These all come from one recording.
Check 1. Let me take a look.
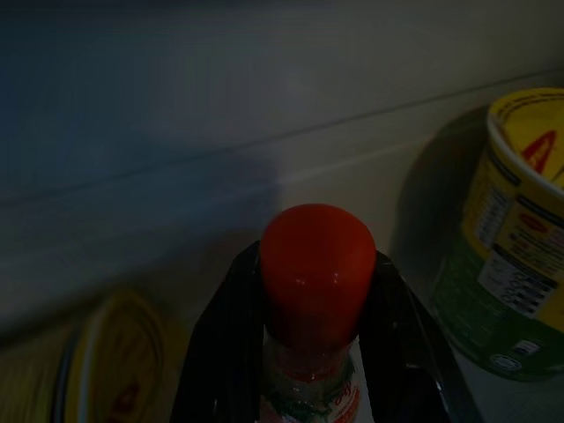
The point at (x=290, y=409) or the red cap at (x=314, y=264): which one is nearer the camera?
The red cap at (x=314, y=264)

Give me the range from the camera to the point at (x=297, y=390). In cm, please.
About 9.8 centimeters

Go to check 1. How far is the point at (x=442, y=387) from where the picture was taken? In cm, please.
About 6.1 centimeters

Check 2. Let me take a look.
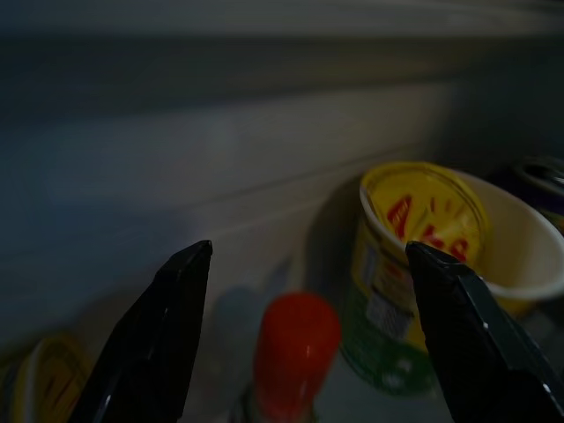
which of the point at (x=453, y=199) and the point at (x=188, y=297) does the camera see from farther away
The point at (x=453, y=199)

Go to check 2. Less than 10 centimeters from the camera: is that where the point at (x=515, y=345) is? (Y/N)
Y

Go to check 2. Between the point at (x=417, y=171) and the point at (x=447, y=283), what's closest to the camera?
The point at (x=447, y=283)

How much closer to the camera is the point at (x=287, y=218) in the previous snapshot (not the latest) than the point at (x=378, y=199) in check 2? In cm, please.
13.7 centimeters

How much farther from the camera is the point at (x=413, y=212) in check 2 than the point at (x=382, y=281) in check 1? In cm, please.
15.0 centimeters

